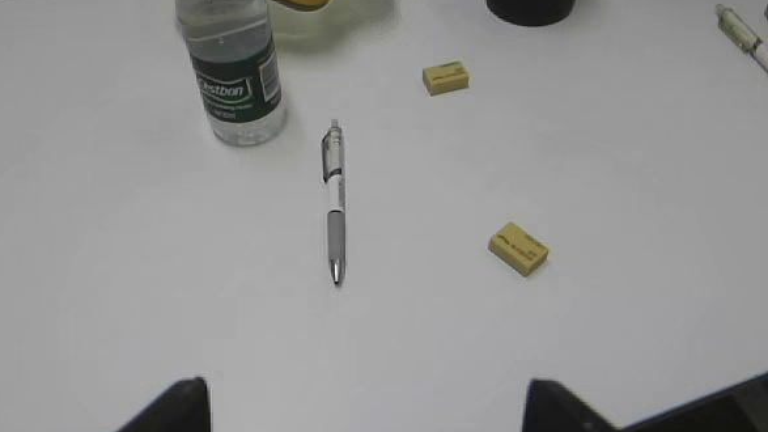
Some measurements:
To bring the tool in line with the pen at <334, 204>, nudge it left.
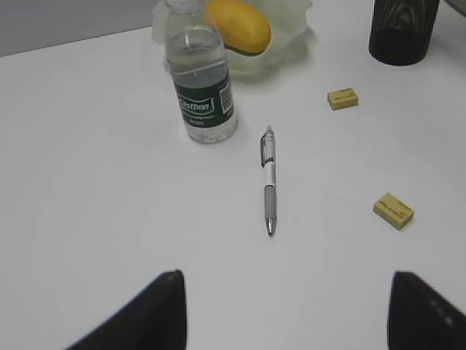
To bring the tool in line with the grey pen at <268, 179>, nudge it left.
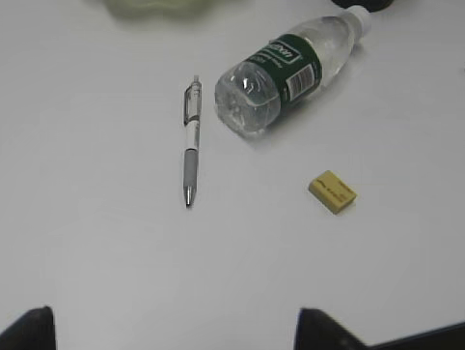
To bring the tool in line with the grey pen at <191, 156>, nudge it right.
